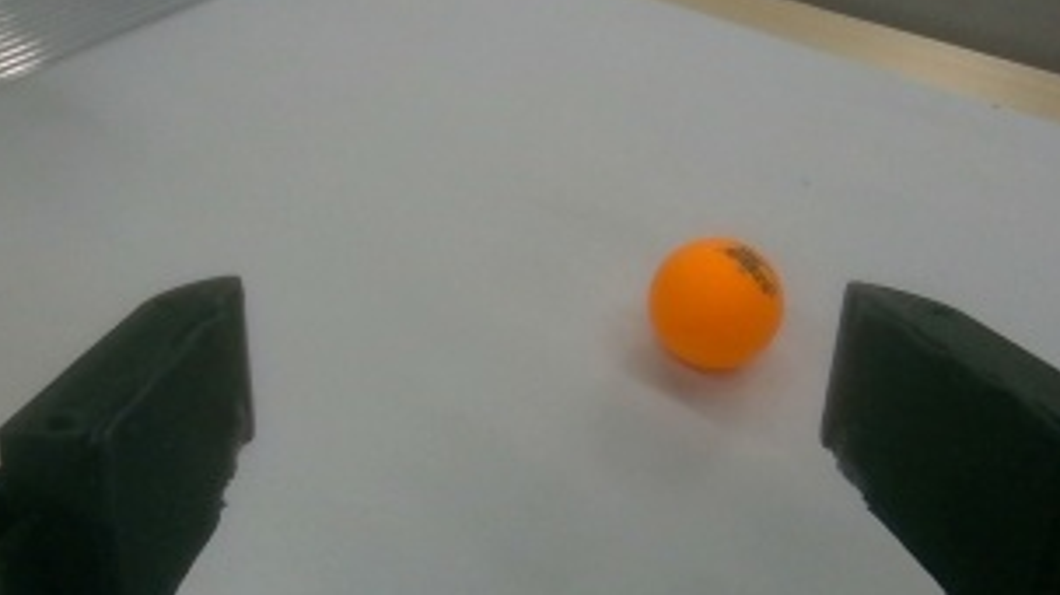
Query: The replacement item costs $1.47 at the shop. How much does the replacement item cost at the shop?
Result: It costs $1.47.
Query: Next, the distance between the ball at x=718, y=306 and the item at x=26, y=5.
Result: 360 millimetres
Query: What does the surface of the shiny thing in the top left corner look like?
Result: It is ribbed, with narrow parallel ridges.
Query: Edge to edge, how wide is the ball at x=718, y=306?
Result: 38 millimetres
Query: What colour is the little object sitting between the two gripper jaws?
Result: Orange
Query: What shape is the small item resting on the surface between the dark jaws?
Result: It is round, like a sphere.
